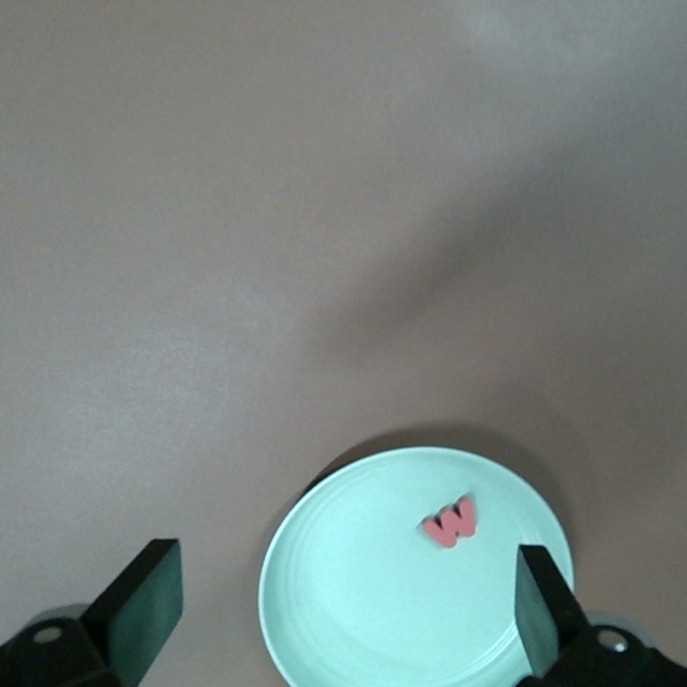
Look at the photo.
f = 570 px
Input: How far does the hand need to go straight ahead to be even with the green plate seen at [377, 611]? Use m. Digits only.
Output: 0.207
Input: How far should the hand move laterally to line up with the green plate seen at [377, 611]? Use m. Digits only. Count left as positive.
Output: -0.003
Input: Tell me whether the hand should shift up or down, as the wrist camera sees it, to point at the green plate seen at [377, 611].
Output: down
